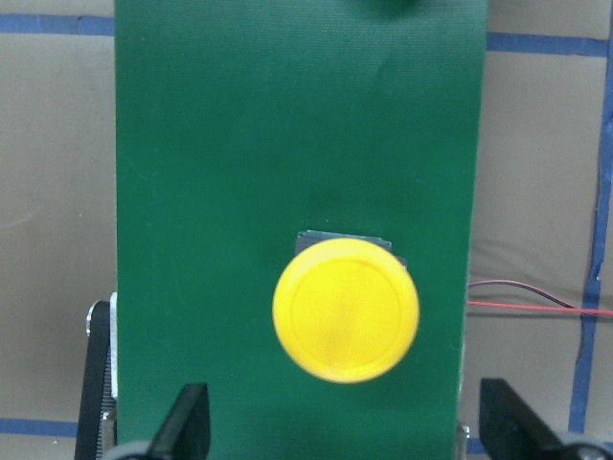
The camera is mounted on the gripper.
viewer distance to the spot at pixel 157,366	7.5 in
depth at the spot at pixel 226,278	7.3 in
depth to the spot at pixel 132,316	7.4 in
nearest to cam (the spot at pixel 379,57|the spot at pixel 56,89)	The spot at pixel 379,57
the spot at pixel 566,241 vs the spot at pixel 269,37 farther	The spot at pixel 566,241
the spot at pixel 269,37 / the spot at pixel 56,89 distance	5.8 in
